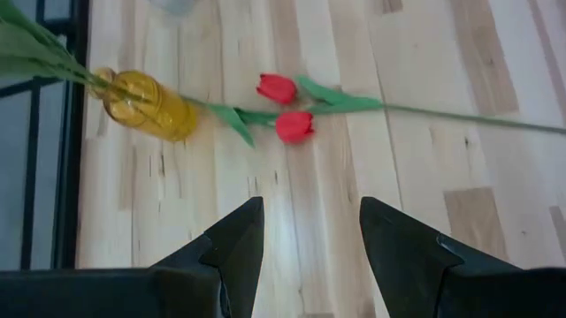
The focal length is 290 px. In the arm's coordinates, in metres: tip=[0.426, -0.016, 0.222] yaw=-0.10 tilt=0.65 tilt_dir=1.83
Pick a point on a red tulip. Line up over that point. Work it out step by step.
Red tulip: pixel (278, 88)
Going straight down, the gripper lands at: (346, 227)
Gap right in the picture ~ -0.071 m
Gap up in the picture ~ 0.162 m
Picture right, in the arm's axes = (cos(yaw), sin(yaw)) = (cos(-0.10), sin(-0.10)) = (0.995, -0.100)
Picture up, in the arm's axes = (-sin(yaw), cos(yaw)) = (0.100, 0.995)
Move = gap right * picture right + gap up * picture up = -0.071 * (0.995, -0.100) + 0.162 * (0.100, 0.995) = (-0.054, 0.168) m
Target = tip + move = (0.426, -0.016) + (-0.054, 0.168) = (0.372, 0.152) m
Length of the move = sqrt((-0.054)**2 + 0.168**2) = 0.176 m
Already lined up (within 0.02 m)? 0.176 >= 0.02, so no
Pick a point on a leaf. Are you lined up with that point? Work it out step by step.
Leaf: pixel (225, 111)
Going straight down, the gripper lands at: (346, 227)
Gap right in the picture ~ -0.149 m
Gap up in the picture ~ 0.149 m
Picture right, in the arm's axes = (cos(yaw), sin(yaw)) = (cos(-0.10), sin(-0.10)) = (0.995, -0.100)
Picture up, in the arm's axes = (-sin(yaw), cos(yaw)) = (0.100, 0.995)
Move = gap right * picture right + gap up * picture up = -0.149 * (0.995, -0.100) + 0.149 * (0.100, 0.995) = (-0.133, 0.163) m
Target = tip + move = (0.426, -0.016) + (-0.133, 0.163) = (0.293, 0.147) m
Length of the move = sqrt((-0.133)**2 + 0.163**2) = 0.210 m
Lined up (within 0.02 m)? 0.210 >= 0.02, so no
